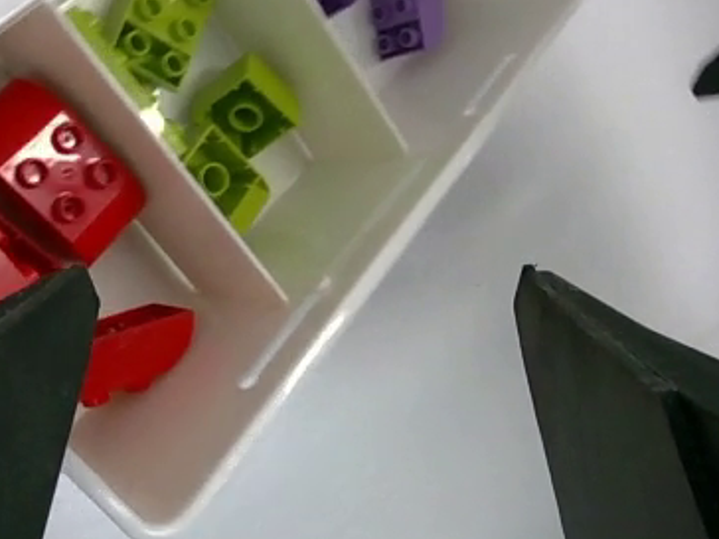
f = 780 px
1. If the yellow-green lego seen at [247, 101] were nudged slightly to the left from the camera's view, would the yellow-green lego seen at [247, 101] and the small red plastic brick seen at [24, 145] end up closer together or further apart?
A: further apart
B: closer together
B
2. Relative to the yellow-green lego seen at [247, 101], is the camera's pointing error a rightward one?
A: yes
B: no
A
